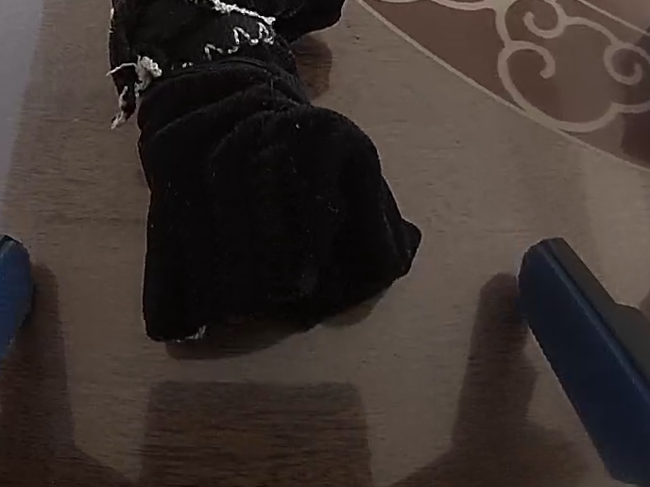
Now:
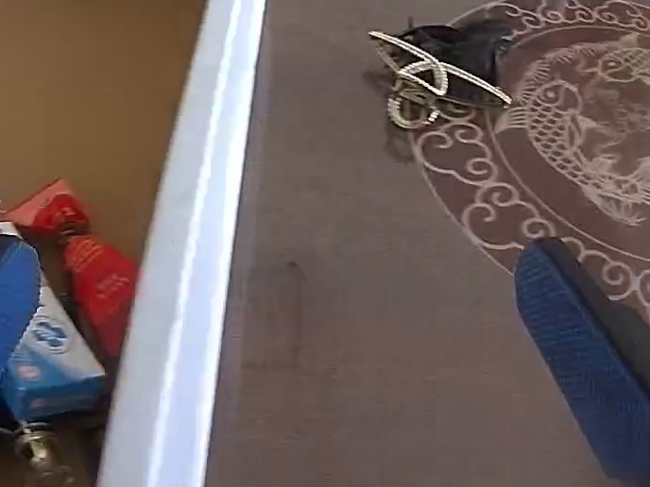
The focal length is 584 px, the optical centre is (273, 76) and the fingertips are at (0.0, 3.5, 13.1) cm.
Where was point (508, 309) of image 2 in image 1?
[408, 104]
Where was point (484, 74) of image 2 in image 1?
out of view
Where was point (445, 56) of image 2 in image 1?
out of view
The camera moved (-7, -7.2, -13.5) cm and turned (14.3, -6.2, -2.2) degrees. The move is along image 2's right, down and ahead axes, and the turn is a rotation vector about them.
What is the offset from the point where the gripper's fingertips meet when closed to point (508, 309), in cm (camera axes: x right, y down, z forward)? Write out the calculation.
Match in image 1: (408, 104)
Lens distortion: too large to triangulate
Estimated depth ≈ 25.6 cm
Right of the camera ≈ 11.6 cm
Down from the camera ≈ 11.6 cm
Offset = (right, down, depth) - fingertips = (11.6, 11.6, 25.6) - (0.0, 3.5, 13.1) = (11.6, 8.1, 12.5) cm
Between the fingers? no
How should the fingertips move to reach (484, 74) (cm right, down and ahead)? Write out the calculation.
Match in image 1: out of view, so can't triangulate
Estimated depth ≈ 35.4 cm
Right of the camera ≈ 13.4 cm
Down from the camera ≈ -0.1 cm
Offset = (right, down, depth) - fingertips = (13.4, -0.1, 35.4) - (0.0, 3.5, 13.1) = (13.4, -3.6, 22.3) cm
Between the fingers? no
